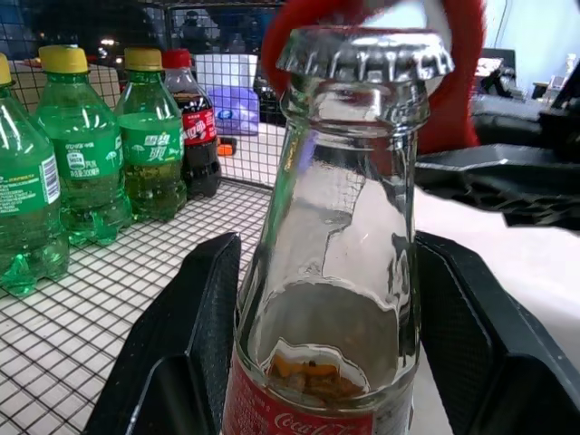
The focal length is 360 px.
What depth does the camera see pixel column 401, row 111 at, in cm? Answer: 7.1 cm
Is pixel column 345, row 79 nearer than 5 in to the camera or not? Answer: Yep
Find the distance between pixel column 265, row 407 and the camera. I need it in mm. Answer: 84 mm
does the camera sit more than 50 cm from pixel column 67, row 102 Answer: Nope
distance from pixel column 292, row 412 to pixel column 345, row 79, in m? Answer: 0.072 m
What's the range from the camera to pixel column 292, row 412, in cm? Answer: 8.1 cm
